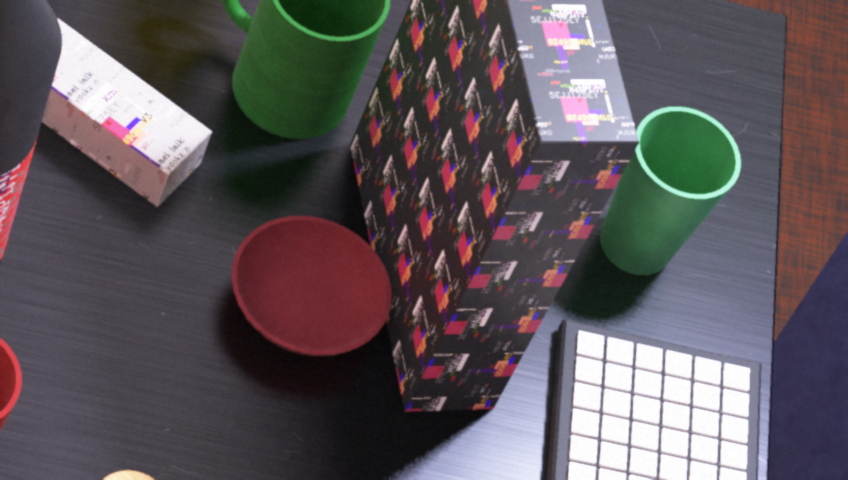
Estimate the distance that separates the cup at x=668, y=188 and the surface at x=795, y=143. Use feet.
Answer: Close to 4.7ft.
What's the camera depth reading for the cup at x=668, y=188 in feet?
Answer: Estimated at 6.6ft.
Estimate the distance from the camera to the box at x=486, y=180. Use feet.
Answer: I'd estimate 6.0ft.
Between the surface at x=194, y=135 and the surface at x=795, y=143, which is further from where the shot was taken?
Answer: The surface at x=795, y=143.
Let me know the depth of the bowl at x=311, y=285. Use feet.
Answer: The depth is 6.6ft.
